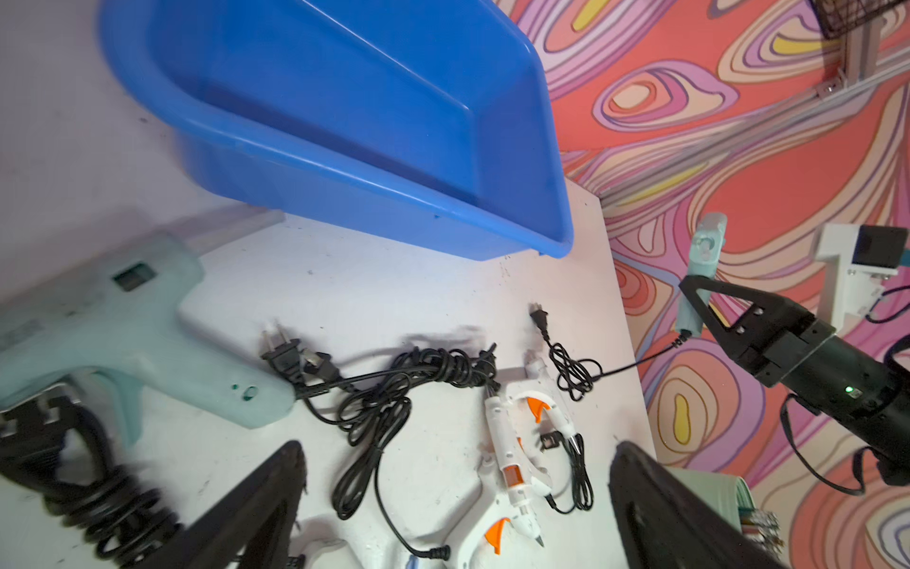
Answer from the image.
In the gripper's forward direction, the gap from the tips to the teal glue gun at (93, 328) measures 8.0 centimeters.
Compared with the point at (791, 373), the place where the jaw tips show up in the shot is lower.
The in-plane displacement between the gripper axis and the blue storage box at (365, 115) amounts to 10.9 centimeters left and 8.0 centimeters up.
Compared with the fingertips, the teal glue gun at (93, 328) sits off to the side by 19.7 centimeters left.
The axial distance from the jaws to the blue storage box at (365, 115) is 36.0 centimeters.
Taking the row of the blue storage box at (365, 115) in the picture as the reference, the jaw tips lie below it.
